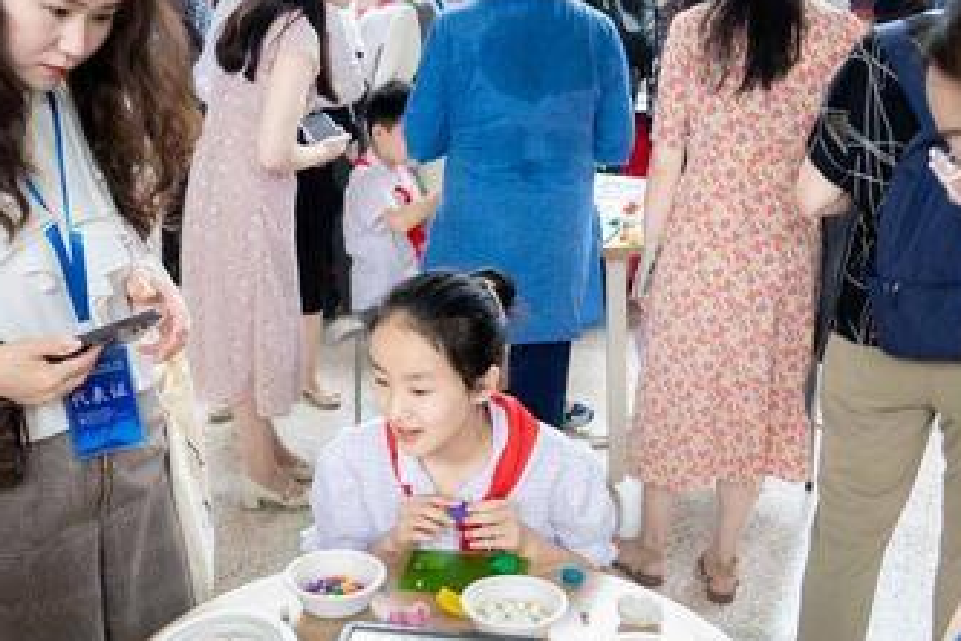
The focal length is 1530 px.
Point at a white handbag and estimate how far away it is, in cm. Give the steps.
Location: (189, 474)
Opposite edges: (174, 359), (206, 599)
Apparent size = √((206 - 174)² + (599 - 359)²) = 242 px
Physical size ≈ 34.1 cm
Depth = focal length × physical size / apparent size = 1530 × 34.1 / 242 = 215.6 cm
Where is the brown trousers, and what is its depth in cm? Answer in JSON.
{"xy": [59, 607], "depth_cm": 196.1}
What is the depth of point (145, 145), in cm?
192.6
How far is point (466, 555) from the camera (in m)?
2.10
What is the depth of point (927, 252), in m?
2.27
